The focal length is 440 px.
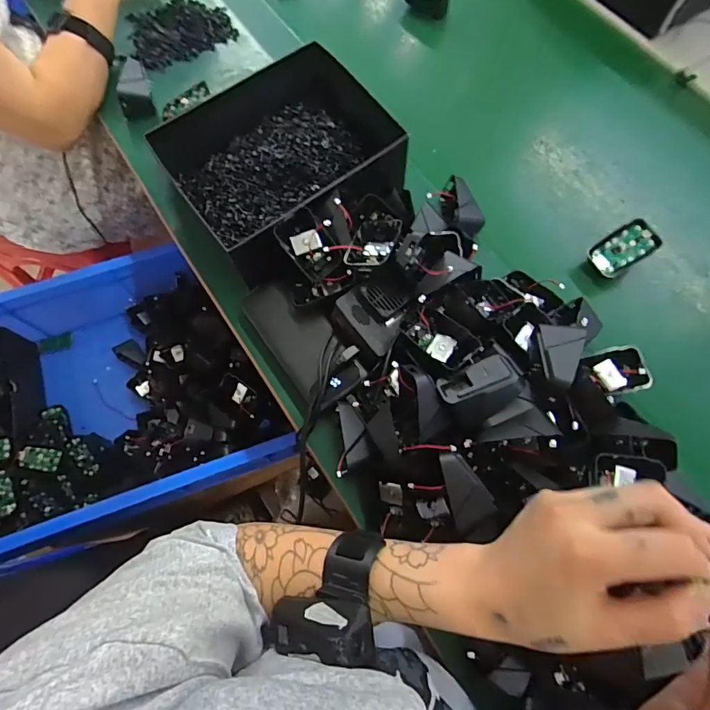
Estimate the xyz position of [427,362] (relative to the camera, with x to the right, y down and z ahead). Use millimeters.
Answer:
(65, 7, 396)

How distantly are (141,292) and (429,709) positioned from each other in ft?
2.51

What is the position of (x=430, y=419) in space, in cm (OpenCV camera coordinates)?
(6.5, 5.6, 38.0)

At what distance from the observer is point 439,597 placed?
27.0 cm

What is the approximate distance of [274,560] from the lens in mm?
314

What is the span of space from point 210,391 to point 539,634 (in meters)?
0.56

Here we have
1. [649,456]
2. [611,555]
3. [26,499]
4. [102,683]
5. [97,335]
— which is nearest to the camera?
[102,683]

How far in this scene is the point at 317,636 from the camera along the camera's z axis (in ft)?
0.85

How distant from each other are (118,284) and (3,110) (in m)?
0.29

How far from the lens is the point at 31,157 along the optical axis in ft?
2.26

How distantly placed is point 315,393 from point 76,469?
0.50 meters

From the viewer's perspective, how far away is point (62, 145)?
600 millimetres

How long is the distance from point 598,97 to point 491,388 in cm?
70.3

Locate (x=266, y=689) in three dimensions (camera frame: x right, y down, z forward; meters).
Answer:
(-0.040, 0.151, 0.199)

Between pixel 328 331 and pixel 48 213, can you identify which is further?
pixel 48 213

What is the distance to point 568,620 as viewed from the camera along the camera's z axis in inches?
8.96

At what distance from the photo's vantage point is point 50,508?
66.9 cm

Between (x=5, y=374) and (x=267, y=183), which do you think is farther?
(x=5, y=374)

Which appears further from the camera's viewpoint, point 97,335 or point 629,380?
point 97,335

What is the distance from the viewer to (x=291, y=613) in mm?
279

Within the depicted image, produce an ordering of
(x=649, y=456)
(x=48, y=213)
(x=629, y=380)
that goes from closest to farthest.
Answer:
(x=649, y=456) < (x=629, y=380) < (x=48, y=213)

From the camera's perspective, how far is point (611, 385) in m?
0.44

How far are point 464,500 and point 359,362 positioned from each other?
169mm
